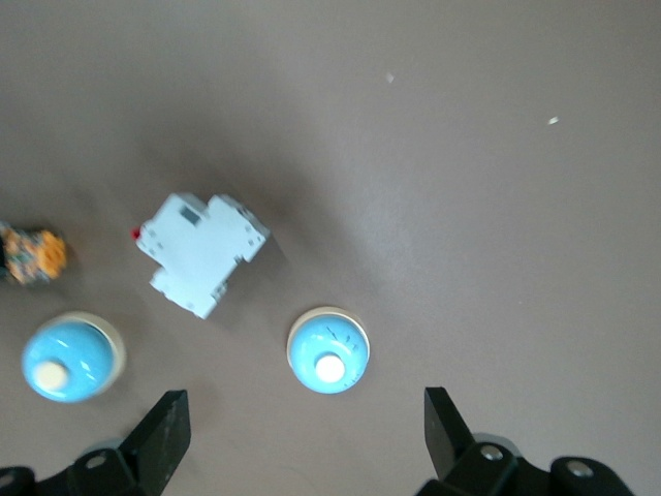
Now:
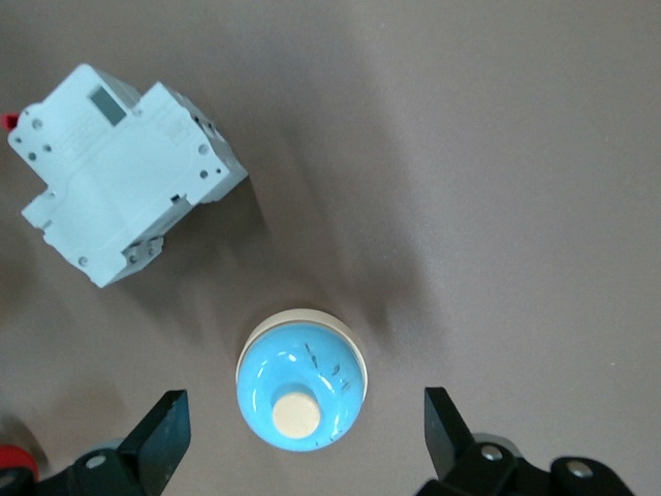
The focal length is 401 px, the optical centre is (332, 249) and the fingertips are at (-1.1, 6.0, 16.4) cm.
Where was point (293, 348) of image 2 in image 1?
[320, 331]
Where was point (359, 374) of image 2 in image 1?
[362, 339]
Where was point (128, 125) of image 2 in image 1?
[203, 224]
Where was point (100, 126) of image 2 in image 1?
[188, 228]
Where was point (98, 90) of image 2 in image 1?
[183, 207]
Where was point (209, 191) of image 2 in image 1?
[254, 251]
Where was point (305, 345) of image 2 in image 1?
[326, 328]
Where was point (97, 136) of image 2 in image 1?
[187, 234]
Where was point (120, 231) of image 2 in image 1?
[207, 284]
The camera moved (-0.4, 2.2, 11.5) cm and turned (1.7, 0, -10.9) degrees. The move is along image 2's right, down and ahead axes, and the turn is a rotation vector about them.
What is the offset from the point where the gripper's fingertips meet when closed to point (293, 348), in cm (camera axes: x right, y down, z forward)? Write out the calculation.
Match in image 1: (320, 331)
Lens distortion: small
With the camera's turn undone = (320, 331) rotated by (-1.7, 0, 10.9) degrees = (303, 340)
Parallax in x = 303 - 293 = 10 px
Pixels from centre = 303 - 332 = -29 px
Depth = (focal length * move right - pixels from centre * move ahead) / parallax = (401 * (-0.4) - (-29) * 11.5) / 10 = (-160.4 - (-333.5)) / 10 = 173.1 / 10 = 17.3 cm
Right of the camera = (x - centre x) * depth / focal length = (293 - 332) * 17.3 / 401 = -1.7 cm
Down from the camera = (y - centre y) * depth / focal length = (348 - 249) * 17.3 / 401 = 4.3 cm
From the fingertips = (right, down, depth) - fingertips = (-1.7, 4.3, 17.3) - (-1.1, 6.0, 16.4) = (-0.6, -1.7, 0.9) cm
Would the fingertips close on that exact spot? maybe
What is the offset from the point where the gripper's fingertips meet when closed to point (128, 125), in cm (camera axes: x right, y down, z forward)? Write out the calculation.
Match in image 1: (203, 224)
Lens distortion: small
With the camera's turn undone = (203, 224) rotated by (-1.7, 0, 10.9) degrees = (209, 212)
Parallax in y = 212 - 125 = 87 px
Pixels from centre = 212 - 249 = -37 px
Depth = (focal length * move down - pixels from centre * move ahead) / parallax = (401 * 2.2 - (-37) * 11.5) / 87 = (882.2 - (-425.5)) / 87 = 1307.7 / 87 = 15.0 cm
Right of the camera = (x - centre x) * depth / focal length = (128 - 332) * 15.0 / 401 = -7.6 cm
Down from the camera = (y - centre y) * depth / focal length = (125 - 249) * 15.0 / 401 = -4.6 cm
From the fingertips = (right, down, depth) - fingertips = (-7.6, -4.6, 15.0) - (-1.1, 6.0, 16.4) = (-6.5, -10.6, -1.4) cm
Would the fingertips close on that exact spot? no
